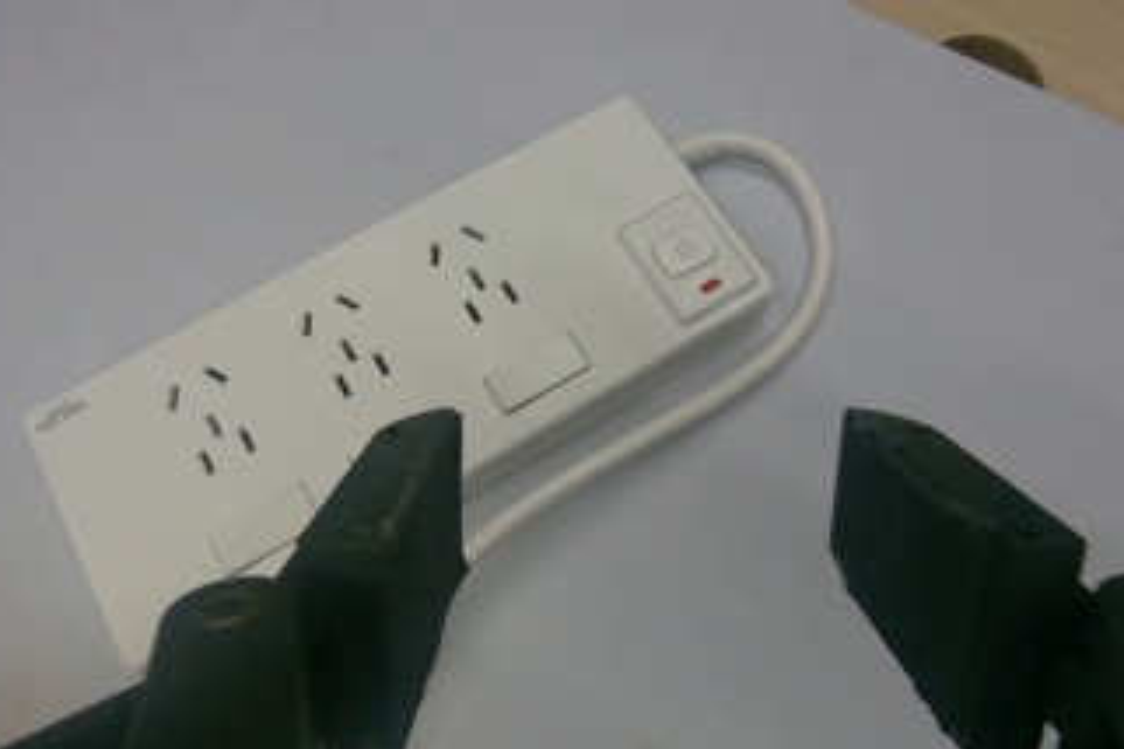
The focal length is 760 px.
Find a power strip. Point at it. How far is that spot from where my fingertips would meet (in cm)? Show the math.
Where the fingertips would meet: pixel (640, 463), depth ≈ 11.2 cm
Power strip: pixel (523, 302), depth ≈ 22.9 cm
Forward = object depth − fingertip depth = 22.9 − 11.2 = 11.7 cm
Right of the fingertips ≈ -2.6 cm
Down from the fingertips ≈ -4.1 cm
Distance = √(forward² + right² + down²) = √(11.7² + (-2.6)² + (-4.1)²) = 12.7 cm
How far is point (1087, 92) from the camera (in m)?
0.30
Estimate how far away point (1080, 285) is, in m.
0.25
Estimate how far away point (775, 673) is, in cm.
22.1
